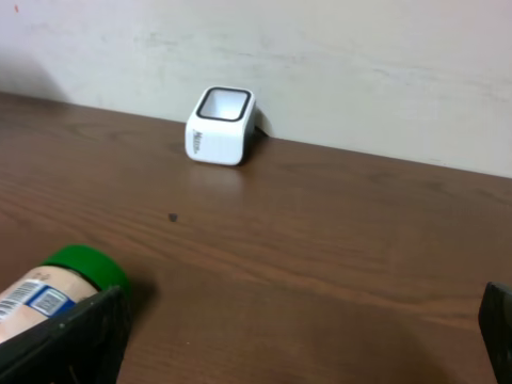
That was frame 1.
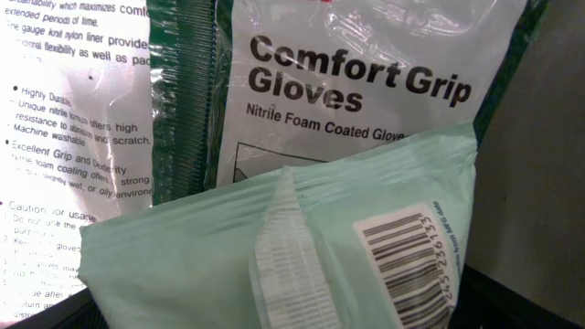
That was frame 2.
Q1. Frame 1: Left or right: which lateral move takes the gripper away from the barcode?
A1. right

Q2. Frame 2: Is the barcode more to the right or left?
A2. right

